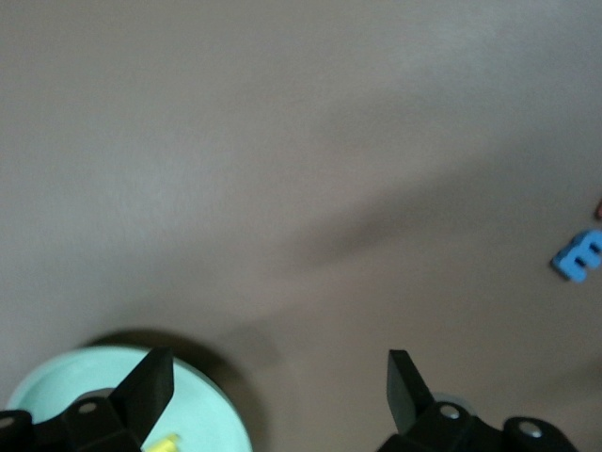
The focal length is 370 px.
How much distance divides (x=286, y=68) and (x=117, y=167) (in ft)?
0.463

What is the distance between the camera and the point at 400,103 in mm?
250

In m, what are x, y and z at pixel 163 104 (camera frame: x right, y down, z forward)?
(-0.099, -0.088, 0.254)

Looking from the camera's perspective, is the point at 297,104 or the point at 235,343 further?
the point at 235,343

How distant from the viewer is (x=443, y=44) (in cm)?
24.2

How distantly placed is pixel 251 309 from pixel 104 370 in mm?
132

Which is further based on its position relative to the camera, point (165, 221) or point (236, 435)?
point (236, 435)

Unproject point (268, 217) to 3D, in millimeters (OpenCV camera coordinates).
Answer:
(-26, -10, 270)

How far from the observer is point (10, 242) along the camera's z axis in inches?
11.00

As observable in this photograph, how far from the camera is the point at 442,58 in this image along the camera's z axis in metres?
0.243

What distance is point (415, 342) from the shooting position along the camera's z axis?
11.37 inches

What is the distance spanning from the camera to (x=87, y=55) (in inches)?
9.78

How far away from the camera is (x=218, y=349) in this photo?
294 mm

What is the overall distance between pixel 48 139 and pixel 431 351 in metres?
0.331

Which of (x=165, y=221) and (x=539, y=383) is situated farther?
(x=539, y=383)

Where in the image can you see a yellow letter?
(162, 443)

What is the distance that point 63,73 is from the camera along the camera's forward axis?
25.2cm

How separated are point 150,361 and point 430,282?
0.209m
